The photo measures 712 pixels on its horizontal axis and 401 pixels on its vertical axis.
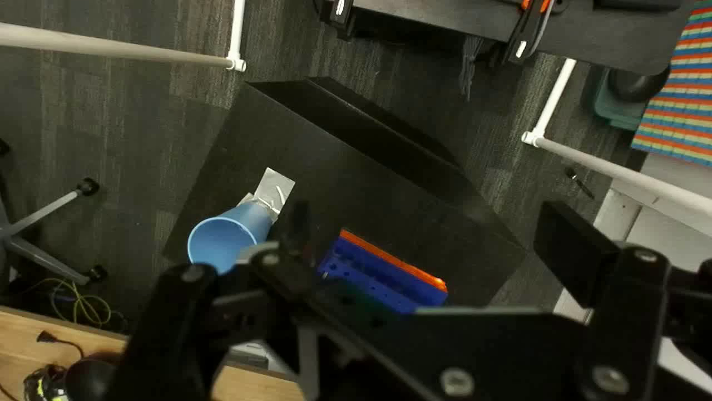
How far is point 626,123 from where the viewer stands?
1.423 meters

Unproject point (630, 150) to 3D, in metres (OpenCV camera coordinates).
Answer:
(1.039, -0.199, 1.559)

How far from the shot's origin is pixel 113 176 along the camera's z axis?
172.9 centimetres

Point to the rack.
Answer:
(384, 279)

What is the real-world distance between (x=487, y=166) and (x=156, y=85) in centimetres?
133.1

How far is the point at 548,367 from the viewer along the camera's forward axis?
78mm

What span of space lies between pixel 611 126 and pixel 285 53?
4.129 ft

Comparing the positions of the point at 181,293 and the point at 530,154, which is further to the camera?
the point at 530,154

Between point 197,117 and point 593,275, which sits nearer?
point 593,275

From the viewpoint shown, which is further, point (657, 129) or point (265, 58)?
point (265, 58)

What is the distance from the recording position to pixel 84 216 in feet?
5.895

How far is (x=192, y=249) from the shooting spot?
1.653 ft

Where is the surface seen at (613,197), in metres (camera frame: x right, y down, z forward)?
(1.016, -0.017, 1.624)

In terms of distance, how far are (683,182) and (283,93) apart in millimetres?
1337

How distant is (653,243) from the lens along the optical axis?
1.453 m

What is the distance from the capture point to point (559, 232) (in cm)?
14.4

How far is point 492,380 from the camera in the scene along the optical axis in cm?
7.5

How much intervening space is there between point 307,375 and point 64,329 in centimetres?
126.1
